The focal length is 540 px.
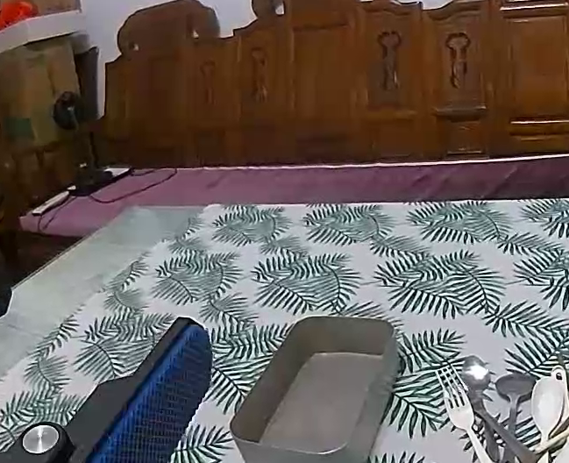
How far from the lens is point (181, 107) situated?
2055mm

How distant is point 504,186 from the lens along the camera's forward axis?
1.27 meters

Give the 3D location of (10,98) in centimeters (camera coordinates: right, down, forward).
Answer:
(-118.3, -49.9, 201.9)

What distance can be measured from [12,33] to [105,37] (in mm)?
457

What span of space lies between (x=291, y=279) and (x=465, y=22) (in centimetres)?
108.8

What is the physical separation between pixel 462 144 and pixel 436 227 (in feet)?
2.46

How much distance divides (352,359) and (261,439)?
0.15 meters

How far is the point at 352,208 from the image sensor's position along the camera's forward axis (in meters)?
1.07

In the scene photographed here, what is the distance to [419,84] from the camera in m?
1.59

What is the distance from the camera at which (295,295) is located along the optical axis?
0.81 metres

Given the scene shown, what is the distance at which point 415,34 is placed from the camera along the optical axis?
5.153 feet

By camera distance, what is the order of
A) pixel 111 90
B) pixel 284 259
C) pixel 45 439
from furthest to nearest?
pixel 111 90 > pixel 284 259 > pixel 45 439

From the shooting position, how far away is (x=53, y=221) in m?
1.74

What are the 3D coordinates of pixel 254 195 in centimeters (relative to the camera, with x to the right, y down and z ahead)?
(-9.0, -10.4, 161.5)

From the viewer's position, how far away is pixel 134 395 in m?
0.10

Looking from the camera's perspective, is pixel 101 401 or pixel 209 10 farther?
pixel 209 10

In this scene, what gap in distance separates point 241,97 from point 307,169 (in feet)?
1.31

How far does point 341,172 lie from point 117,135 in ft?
3.70

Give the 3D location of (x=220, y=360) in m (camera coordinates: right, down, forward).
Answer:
(-0.088, 0.166, 0.689)

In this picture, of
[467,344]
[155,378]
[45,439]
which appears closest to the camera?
[45,439]

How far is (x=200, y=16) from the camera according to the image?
6.392 feet

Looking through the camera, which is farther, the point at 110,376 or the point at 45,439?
the point at 110,376

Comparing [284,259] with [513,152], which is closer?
[284,259]
